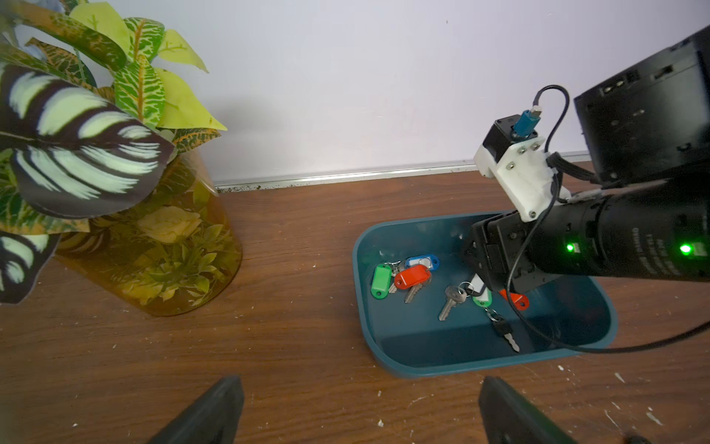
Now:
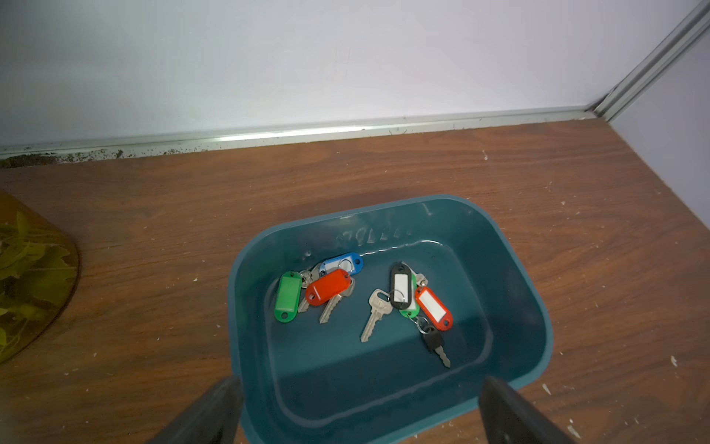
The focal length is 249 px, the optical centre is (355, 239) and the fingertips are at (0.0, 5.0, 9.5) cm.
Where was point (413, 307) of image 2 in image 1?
[485, 298]
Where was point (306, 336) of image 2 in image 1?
[395, 311]
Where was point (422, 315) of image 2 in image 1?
[493, 307]
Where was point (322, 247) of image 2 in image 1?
[408, 247]
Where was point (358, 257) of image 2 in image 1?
[436, 258]
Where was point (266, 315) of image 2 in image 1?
[365, 292]
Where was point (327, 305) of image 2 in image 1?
[411, 290]
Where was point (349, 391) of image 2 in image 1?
[431, 355]
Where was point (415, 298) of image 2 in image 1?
[488, 290]
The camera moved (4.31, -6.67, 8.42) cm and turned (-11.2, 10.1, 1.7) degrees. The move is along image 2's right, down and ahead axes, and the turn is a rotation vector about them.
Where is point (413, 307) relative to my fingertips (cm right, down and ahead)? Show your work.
In image 1: (485, 298)
Lens distortion: small
With the camera's turn undone = (485, 298) rotated by (11.2, -10.1, -1.7) degrees = (432, 243)
Disparity in y = 243 − 307 = -64 px
Pixels from centre = 243 − 239 = 4 px
Depth = (focal length × move down − pixels from centre × move ahead) ÷ disparity = (249 × (-6.67) − 4 × 8.42) ÷ (-64) = (-1660.83 − 33.68) ÷ (-64) = -1694.51 ÷ (-64) = 26.5 cm
Right of the camera ≈ 6.2 cm
Down from the camera ≈ 6.7 cm
Offset = (right, down, depth) − fingertips = (6.2, 6.7, 26.5) − (0.0, 5.0, 9.5) = (6.2, 1.7, 17.0) cm
Between the fingers? no
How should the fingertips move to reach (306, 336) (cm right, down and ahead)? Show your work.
In image 1: (395, 311)
Lens distortion: small
With the camera's turn undone = (395, 311) rotated by (11.2, -10.1, -1.7) degrees = (351, 259)
Disparity in y = 259 − 336 = -77 px
Pixels from centre = 259 − 239 = 20 px
Depth = (focal length × move down − pixels from centre × move ahead) ÷ disparity = (249 × (-6.67) − 20 × 8.42) ÷ (-77) = (-1660.83 − 168.4) ÷ (-77) = -1829.23 ÷ (-77) = 23.8 cm
Right of the camera ≈ -4.6 cm
Down from the camera ≈ 8.7 cm
Offset = (right, down, depth) − fingertips = (-4.6, 8.7, 23.8) − (0.0, 5.0, 9.5) = (-4.6, 3.7, 14.3) cm
Between the fingers? no
